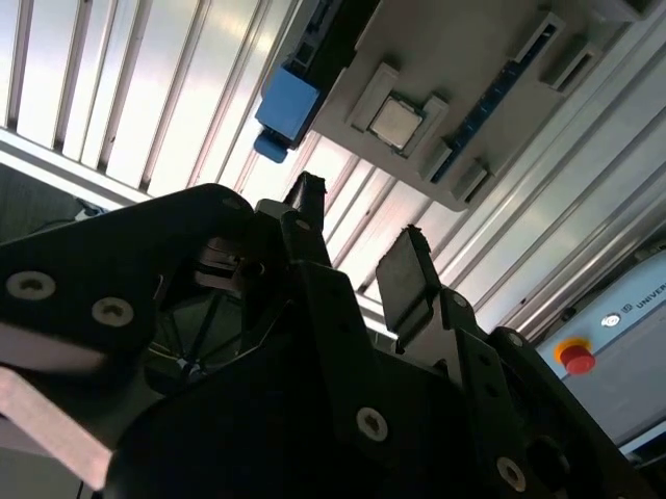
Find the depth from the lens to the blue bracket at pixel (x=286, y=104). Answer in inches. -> 7.4 in
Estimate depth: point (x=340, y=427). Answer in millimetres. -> 61 mm
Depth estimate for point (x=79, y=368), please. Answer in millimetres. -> 61 mm
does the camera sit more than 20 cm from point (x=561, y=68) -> Yes
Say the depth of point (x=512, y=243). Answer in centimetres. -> 40.6 cm
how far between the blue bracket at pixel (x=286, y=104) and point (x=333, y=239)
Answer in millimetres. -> 233 mm
